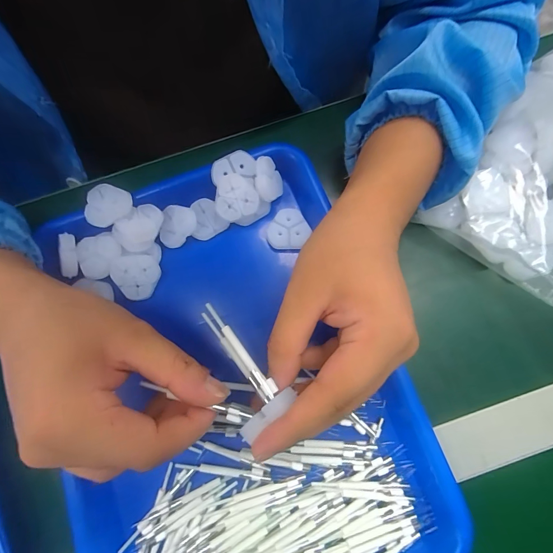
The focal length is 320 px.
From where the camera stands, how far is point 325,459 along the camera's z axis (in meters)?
0.228

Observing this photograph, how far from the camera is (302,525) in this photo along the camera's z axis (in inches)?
8.44

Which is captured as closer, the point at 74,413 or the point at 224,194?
the point at 74,413

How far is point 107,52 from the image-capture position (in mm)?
288

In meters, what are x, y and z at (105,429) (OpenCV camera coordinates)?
(-0.077, 0.069, 0.145)

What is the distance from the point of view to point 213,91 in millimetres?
322

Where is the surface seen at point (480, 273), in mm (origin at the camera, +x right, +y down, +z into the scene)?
(175, -3, 277)

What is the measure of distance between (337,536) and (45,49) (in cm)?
43.0

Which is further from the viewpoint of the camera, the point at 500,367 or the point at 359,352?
the point at 500,367

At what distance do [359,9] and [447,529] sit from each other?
0.365 m

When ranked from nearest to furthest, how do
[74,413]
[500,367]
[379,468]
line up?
[74,413], [379,468], [500,367]

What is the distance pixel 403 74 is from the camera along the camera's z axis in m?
0.221

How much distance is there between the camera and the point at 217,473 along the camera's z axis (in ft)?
0.763

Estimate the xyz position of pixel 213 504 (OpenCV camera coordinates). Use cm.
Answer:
(-4.5, 16.3, 22.9)

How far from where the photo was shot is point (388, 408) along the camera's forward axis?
0.241 m

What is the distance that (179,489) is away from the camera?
23.4 cm

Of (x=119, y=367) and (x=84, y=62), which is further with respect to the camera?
(x=84, y=62)

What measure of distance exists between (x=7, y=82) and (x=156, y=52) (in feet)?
0.436

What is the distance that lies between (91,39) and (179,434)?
1.067 ft

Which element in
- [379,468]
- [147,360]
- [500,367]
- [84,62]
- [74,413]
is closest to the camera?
[74,413]

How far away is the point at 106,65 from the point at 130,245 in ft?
0.551

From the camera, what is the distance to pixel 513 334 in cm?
25.4

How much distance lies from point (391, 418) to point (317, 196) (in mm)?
183
